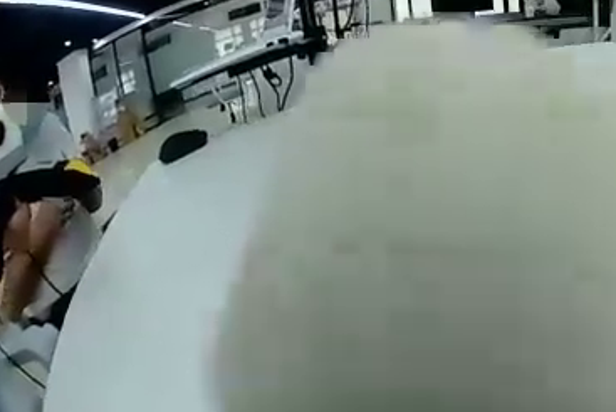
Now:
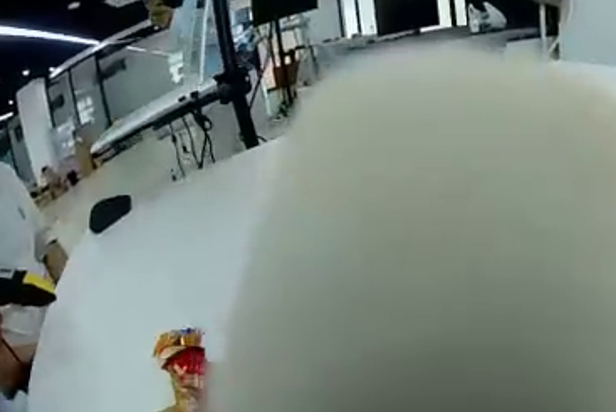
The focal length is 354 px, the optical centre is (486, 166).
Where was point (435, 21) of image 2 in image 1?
[489, 5]
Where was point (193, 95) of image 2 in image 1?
[282, 41]
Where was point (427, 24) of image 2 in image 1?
[481, 8]
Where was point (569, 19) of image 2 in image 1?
out of view
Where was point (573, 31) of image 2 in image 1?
out of view
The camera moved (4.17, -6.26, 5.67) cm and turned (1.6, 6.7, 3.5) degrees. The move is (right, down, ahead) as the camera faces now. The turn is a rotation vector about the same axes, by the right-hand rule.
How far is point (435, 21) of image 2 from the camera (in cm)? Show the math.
In image 1: (489, 5)
Lens distortion: too large to triangulate
Depth ~ 259.8 cm
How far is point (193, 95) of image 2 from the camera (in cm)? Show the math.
In image 1: (282, 41)
Lens distortion: too large to triangulate
Depth ~ 40.1 cm
